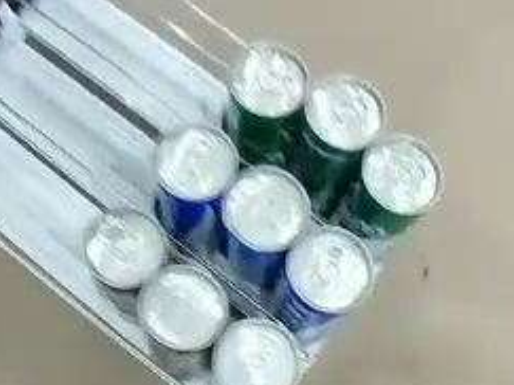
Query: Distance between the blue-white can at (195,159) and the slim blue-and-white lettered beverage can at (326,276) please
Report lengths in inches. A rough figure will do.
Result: 4
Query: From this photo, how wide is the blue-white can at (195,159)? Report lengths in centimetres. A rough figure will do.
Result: 4
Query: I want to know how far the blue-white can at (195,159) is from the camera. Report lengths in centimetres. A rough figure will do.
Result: 46
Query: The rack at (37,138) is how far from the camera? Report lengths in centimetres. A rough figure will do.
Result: 60
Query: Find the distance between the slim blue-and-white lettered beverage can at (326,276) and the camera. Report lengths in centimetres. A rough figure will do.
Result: 45
